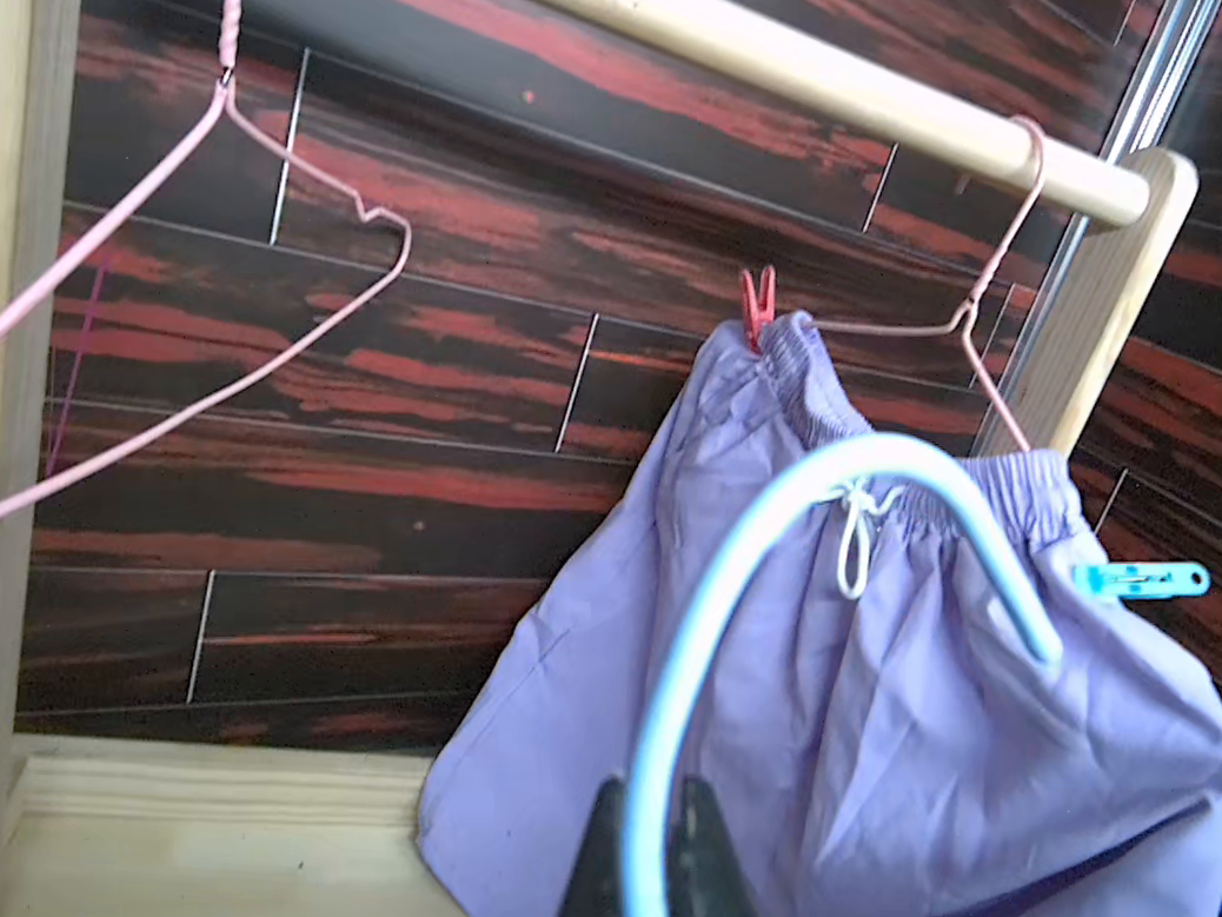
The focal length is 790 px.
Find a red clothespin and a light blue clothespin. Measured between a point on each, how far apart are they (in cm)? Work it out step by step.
Red clothespin: pixel (755, 306), depth ≈ 54.3 cm
Light blue clothespin: pixel (1137, 583), depth ≈ 34.0 cm
Offset across the image ≈ 18.3 cm
Depth offset = 54.3 - 34.0 = 20.3 cm
Total distance = √(offset across the image² + depth offset²) = √(18.3² + 20.3²) = 27.3 cm
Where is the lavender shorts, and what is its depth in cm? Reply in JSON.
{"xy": [890, 751], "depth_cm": 37.7}
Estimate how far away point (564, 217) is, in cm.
55.4
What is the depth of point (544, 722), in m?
0.578
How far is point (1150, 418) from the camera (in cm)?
73.0
